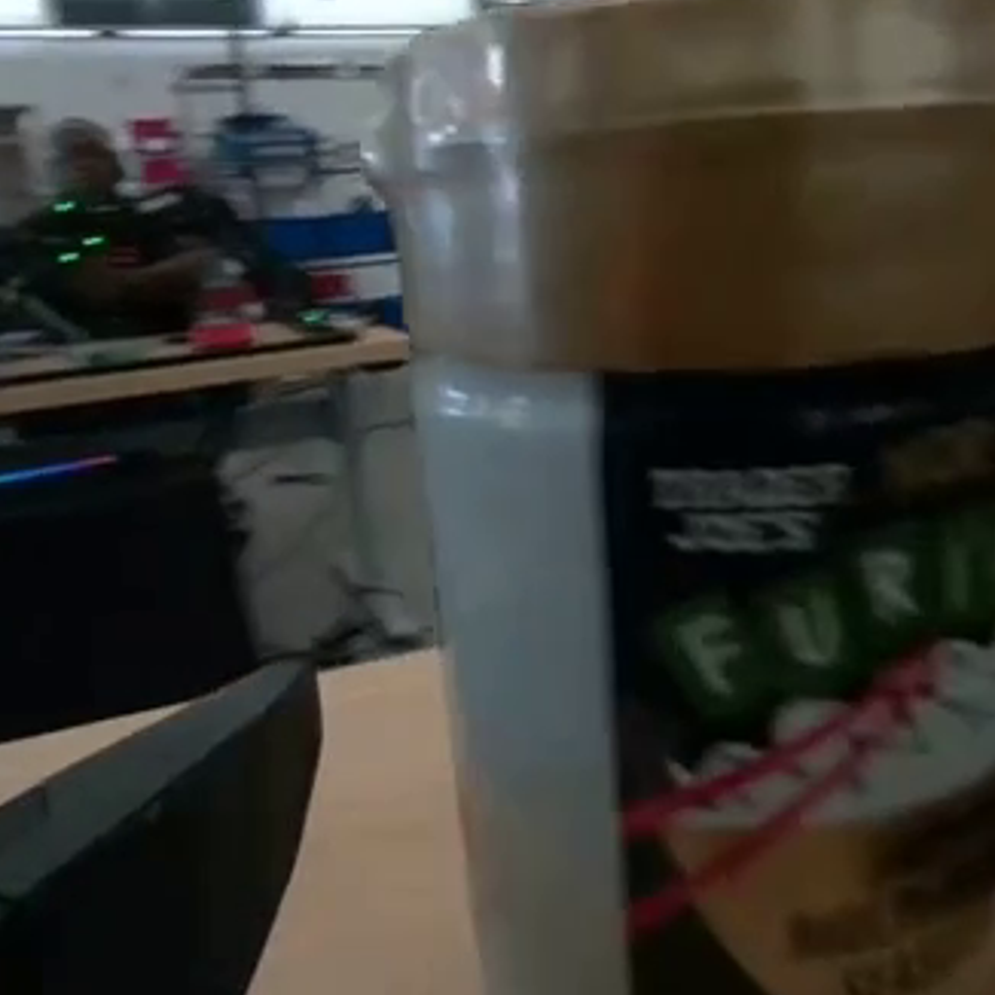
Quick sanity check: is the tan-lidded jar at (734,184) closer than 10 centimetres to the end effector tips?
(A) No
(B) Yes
(B) Yes
